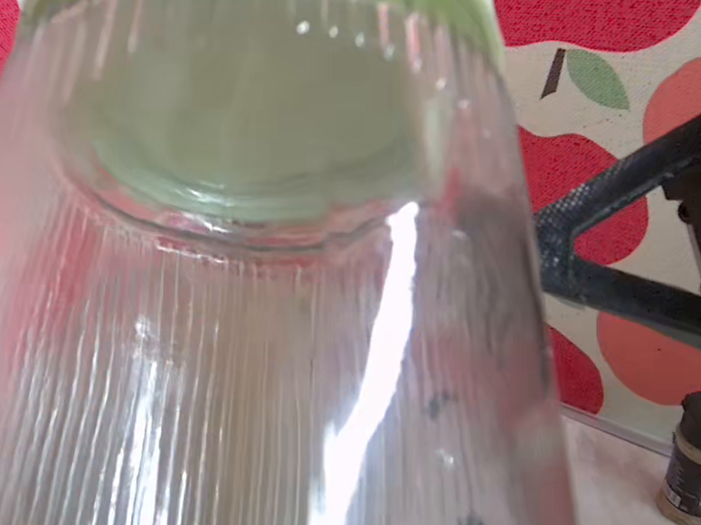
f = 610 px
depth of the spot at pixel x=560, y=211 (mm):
181
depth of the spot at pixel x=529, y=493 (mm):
75
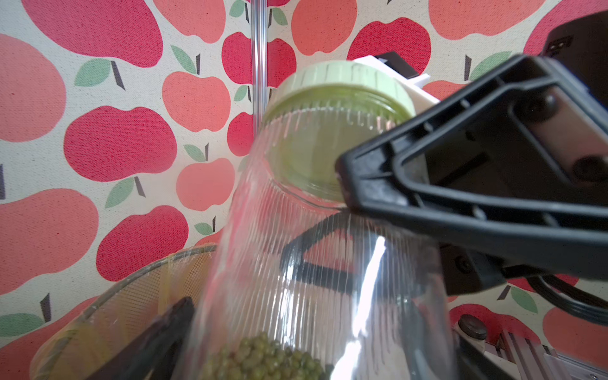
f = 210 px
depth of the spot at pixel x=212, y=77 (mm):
565
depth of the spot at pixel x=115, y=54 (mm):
390
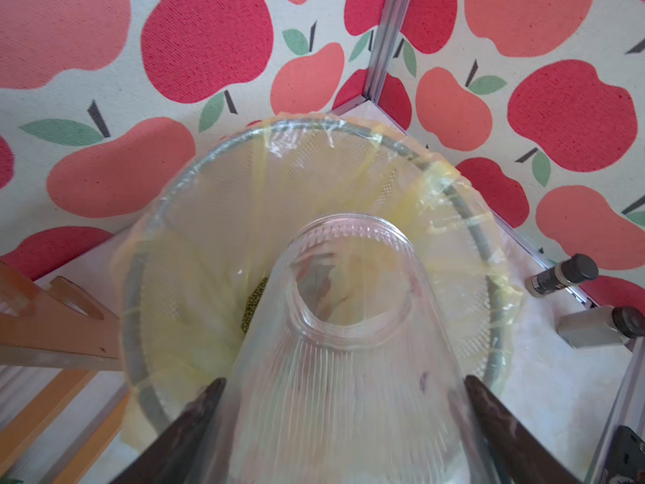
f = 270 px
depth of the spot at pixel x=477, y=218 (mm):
189
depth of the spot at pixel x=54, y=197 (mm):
370
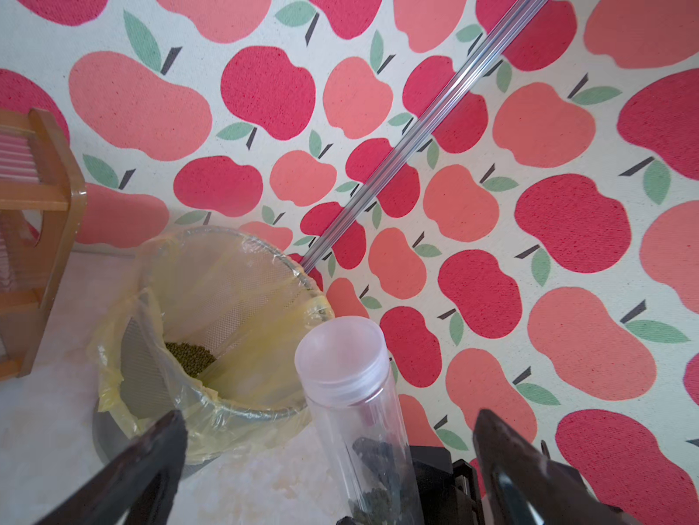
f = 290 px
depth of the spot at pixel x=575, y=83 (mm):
589
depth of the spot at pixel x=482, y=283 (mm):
652
